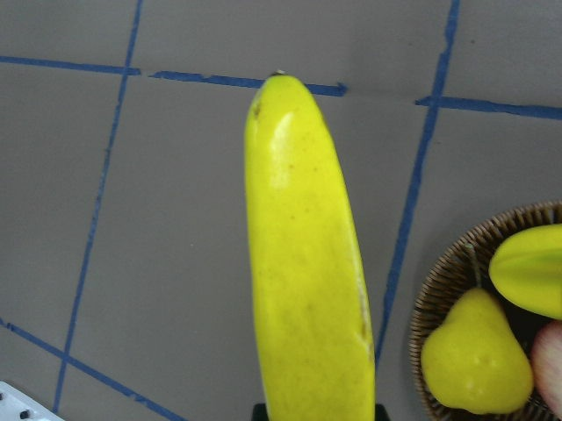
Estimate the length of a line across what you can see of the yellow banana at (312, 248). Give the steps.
Actual size ~ 3.4 cm
Edge pixels: (250, 254), (357, 244)
Size in the image = sqrt((357 - 250)**2 + (254 - 244)**2) = 107 px
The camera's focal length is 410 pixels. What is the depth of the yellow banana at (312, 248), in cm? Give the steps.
Distance = focal length * actual size / size in the image = 410 * 3.4 / 107 = 13.0 cm
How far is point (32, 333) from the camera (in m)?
0.588
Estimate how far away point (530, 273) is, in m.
0.279
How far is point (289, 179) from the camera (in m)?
0.127
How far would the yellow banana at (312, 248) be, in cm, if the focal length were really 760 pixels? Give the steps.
Distance = focal length * actual size / size in the image = 760 * 3.4 / 107 = 24.1 cm
